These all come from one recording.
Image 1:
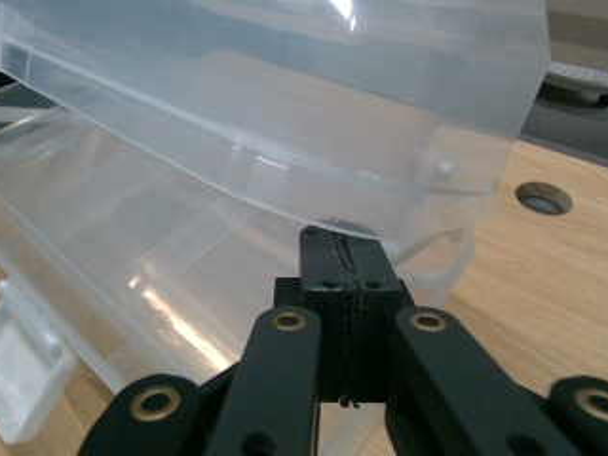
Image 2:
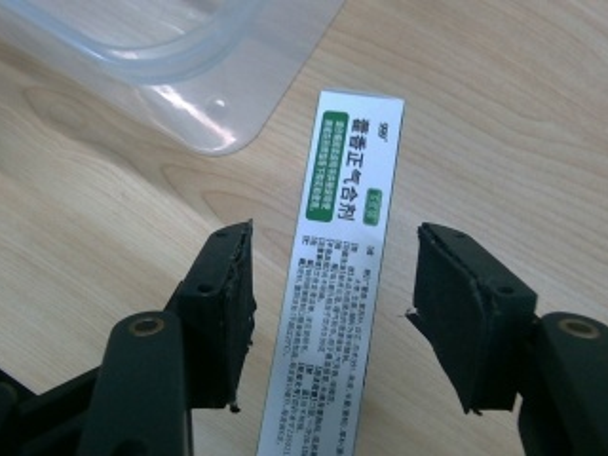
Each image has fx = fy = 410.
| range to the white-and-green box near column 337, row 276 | 0.121m |
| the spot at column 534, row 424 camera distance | 0.068m |
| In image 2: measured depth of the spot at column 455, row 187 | 0.223m |
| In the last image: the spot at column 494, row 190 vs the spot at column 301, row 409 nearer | the spot at column 301, row 409 |
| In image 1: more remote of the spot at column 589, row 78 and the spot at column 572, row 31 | the spot at column 589, row 78 |
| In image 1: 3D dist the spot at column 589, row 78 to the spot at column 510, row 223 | 1.658m |
